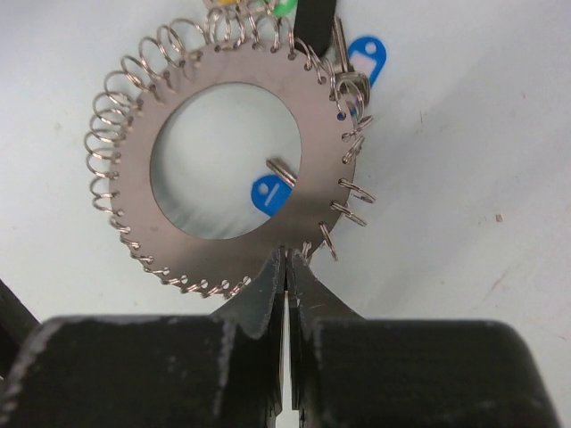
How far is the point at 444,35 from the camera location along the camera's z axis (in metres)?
0.196

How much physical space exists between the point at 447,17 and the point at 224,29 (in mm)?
128

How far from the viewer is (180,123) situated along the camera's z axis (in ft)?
0.685

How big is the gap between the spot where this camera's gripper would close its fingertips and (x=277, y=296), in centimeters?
5.6

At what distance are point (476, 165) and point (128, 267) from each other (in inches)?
8.45

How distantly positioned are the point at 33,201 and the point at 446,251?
0.838ft

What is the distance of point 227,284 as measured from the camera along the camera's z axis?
0.633ft

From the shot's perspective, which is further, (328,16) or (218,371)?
(328,16)

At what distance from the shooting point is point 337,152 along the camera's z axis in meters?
0.190

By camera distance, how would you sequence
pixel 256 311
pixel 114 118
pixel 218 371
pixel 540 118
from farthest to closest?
1. pixel 114 118
2. pixel 540 118
3. pixel 256 311
4. pixel 218 371

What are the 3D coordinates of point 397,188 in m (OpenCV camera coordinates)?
(0.062, -0.016, 0.200)

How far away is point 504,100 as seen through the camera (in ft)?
0.635

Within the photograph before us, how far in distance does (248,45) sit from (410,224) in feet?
0.448

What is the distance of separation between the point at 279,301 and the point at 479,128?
0.549 feet

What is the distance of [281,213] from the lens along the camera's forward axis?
0.632ft

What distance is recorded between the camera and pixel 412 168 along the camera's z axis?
7.82 inches

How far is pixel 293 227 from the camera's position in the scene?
0.192 meters

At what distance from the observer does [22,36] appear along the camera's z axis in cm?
21.7

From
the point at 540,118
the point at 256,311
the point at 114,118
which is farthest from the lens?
the point at 114,118

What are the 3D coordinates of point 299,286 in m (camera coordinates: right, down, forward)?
(0.003, 0.020, 0.099)

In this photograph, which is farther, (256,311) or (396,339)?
(256,311)

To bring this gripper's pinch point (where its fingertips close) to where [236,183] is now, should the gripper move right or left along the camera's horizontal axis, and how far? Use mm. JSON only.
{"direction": "left", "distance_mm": 30}

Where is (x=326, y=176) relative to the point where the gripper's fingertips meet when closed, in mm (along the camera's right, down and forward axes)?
(21, -38, 41)

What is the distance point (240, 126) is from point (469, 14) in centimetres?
14.4

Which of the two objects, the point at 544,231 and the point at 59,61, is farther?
the point at 59,61

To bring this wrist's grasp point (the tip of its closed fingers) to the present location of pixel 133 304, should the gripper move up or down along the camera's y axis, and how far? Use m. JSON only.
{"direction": "down", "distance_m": 0.038}

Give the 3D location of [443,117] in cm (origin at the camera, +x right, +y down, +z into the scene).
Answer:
(8.8, -5.6, 19.7)
